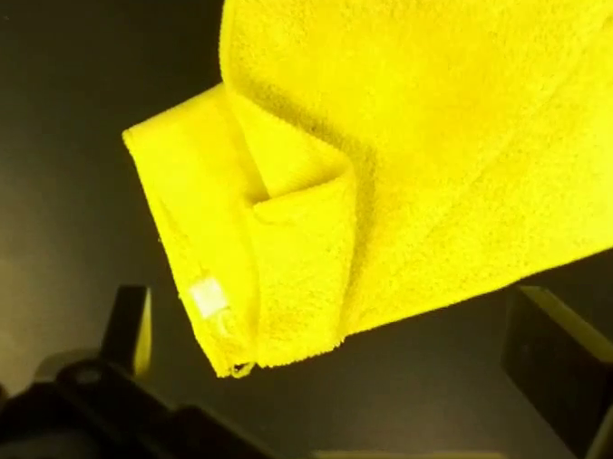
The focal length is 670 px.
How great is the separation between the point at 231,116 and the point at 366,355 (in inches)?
5.53

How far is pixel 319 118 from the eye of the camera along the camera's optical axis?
0.919ft

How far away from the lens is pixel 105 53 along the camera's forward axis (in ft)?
0.987

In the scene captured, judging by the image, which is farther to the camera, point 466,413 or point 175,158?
point 466,413

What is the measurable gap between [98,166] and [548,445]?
265 mm

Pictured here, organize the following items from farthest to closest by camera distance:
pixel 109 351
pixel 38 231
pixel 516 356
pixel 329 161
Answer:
pixel 38 231
pixel 329 161
pixel 516 356
pixel 109 351

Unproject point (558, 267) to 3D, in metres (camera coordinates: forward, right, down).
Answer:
(0.336, 0.116, 0.018)

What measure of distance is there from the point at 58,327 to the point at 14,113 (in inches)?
4.40

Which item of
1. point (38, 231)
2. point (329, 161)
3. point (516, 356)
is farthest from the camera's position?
point (38, 231)

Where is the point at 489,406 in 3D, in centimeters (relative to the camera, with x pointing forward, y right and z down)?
(35.2, 8.9, 8.8)

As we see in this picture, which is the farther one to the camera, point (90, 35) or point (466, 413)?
point (466, 413)

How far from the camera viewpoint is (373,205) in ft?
0.943

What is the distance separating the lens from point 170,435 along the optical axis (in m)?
0.090

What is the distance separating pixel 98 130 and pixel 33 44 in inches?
1.99

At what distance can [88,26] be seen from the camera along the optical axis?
29.8 centimetres

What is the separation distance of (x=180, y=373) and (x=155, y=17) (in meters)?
0.178

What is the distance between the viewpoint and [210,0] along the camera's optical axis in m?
0.297

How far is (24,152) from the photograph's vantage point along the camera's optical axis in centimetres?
31.1

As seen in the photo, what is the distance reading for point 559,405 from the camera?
14.9 cm

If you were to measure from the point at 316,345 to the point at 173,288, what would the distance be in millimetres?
77

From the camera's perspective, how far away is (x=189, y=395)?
0.345 m

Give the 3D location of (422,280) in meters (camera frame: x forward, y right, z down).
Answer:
(0.306, 0.050, 0.022)
